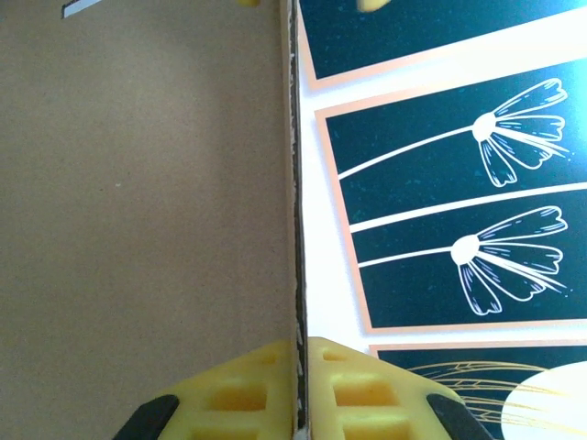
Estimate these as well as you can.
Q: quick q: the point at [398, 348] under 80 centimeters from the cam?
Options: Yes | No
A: Yes
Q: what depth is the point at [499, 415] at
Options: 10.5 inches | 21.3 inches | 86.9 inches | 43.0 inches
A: 21.3 inches
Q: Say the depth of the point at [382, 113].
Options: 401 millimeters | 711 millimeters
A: 401 millimeters
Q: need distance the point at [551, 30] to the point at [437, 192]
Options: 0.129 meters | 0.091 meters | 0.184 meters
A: 0.184 meters
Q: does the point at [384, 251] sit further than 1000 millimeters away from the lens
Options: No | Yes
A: No
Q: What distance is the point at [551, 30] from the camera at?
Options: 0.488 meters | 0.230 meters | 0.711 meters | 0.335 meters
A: 0.335 meters
